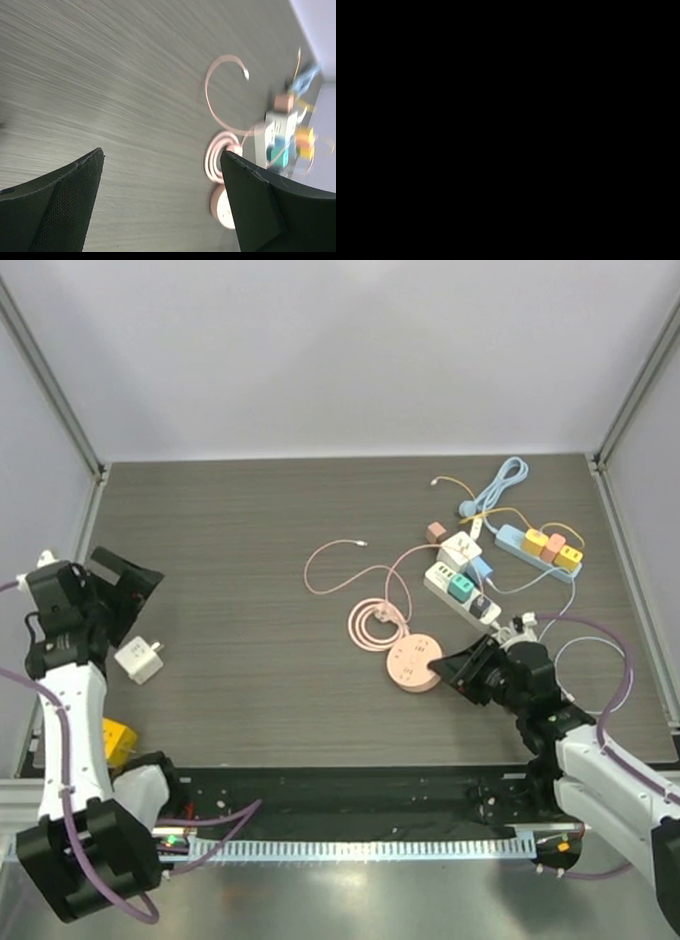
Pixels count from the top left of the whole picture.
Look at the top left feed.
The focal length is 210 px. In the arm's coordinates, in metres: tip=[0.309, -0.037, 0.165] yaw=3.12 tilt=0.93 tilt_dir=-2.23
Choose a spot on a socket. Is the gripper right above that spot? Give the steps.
Socket: pixel (223, 204)
Spot straight below the gripper: (90, 124)
Error right in the picture ≈ 0.271 m
Error up in the picture ≈ -0.205 m
Picture right, in the arm's axes = (cos(yaw), sin(yaw)) = (cos(3.12), sin(3.12)) = (-1.000, 0.022)
Picture up, in the arm's axes = (-sin(yaw), cos(yaw)) = (-0.022, -1.000)
Move = error right × picture right + error up × picture up = 0.271 × (-1.000, 0.022) + (-0.205) × (-0.022, -1.000) = (-0.266, 0.211) m
Target = tip + move = (0.309, -0.037) + (-0.266, 0.211) = (0.043, 0.174) m
Distance to move = √((-0.266)² + 0.211²) = 0.340 m
Lined up (within 0.02 m)? 0.340 ≥ 0.02, so no
